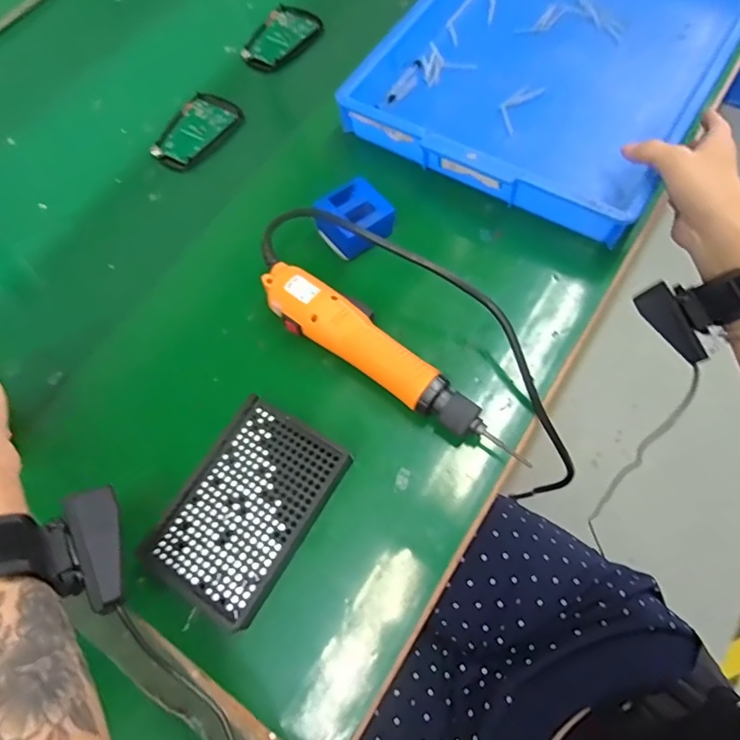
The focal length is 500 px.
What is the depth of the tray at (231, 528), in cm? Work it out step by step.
Edges: (302, 423), (188, 598)
Real size across the line of sight ≈ 15.1 cm
Size in pixels = √((302 - 188)² + (598 - 423)²) = 209 px
Depth = focal length × real size / size in pixels = 500 × 15.1 / 209 = 36.1 cm
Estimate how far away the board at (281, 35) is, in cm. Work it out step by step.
Edges: (251, 68), (307, 11)
Real size across the line of sight ≈ 9.0 cm
Size in pixels = √((307 - 251)² + (68 - 11)²) = 80 px
Depth = focal length × real size / size in pixels = 500 × 9.0 / 80 = 56.2 cm
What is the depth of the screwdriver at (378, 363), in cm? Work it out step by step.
Edges: (265, 294), (530, 464)
Real size across the line of sight ≈ 24.8 cm
Size in pixels = √((530 - 265)² + (464 - 294)²) = 315 px
Depth = focal length × real size / size in pixels = 500 × 24.8 / 315 = 39.4 cm
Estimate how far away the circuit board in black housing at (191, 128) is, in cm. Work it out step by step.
Edges: (226, 99), (165, 166)
Real size across the line of sight ≈ 9.4 cm
Size in pixels = √((226 - 165)² + (166 - 99)²) = 91 px
Depth = focal length × real size / size in pixels = 500 × 9.4 / 91 = 51.6 cm
